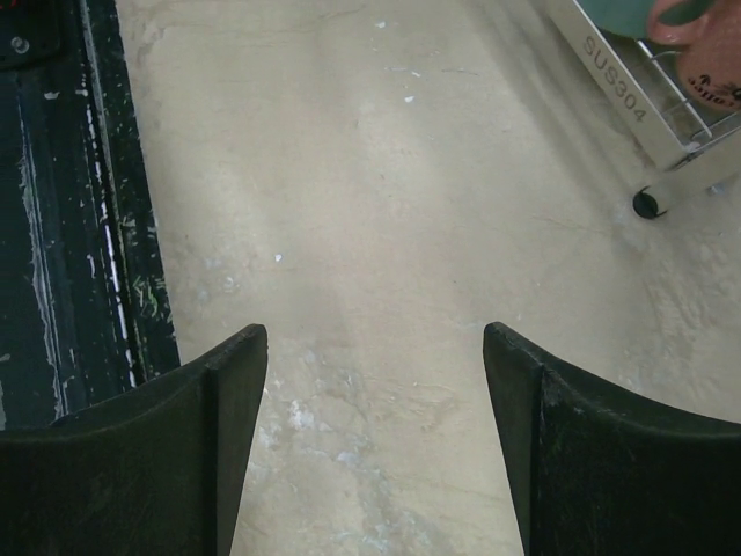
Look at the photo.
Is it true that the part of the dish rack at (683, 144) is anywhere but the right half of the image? No
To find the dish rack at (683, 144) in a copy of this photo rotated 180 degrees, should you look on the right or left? Left
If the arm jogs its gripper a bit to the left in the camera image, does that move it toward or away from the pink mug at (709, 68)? Away from
